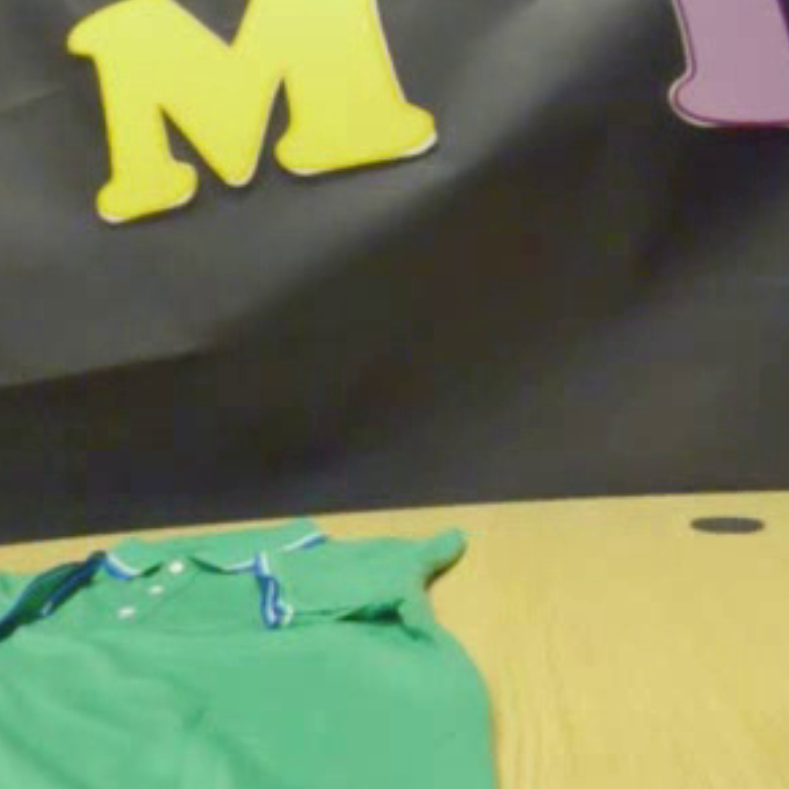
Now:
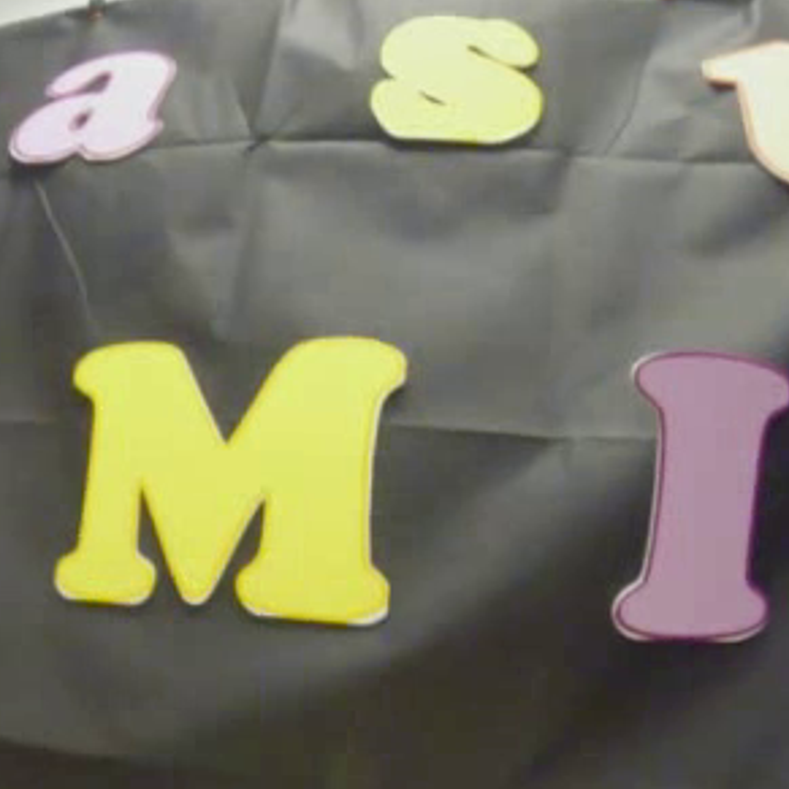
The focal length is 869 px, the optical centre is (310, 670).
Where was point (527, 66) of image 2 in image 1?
out of view
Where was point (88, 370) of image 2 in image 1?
[80, 36]
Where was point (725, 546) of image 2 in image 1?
[765, 37]
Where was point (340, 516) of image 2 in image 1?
[362, 69]
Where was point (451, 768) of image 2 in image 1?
[555, 289]
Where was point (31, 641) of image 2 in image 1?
[89, 270]
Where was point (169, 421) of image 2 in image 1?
[170, 47]
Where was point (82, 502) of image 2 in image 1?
[107, 139]
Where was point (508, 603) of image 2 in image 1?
[560, 107]
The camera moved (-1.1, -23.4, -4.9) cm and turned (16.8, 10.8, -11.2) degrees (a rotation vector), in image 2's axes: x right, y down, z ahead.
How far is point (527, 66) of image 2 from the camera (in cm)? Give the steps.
Match in image 1: out of view, so can't triangulate
Depth ≈ 77.3 cm
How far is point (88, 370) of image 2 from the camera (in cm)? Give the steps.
Match in image 1: (80, 36)
Lens distortion: too large to triangulate
Depth ≈ 88.7 cm
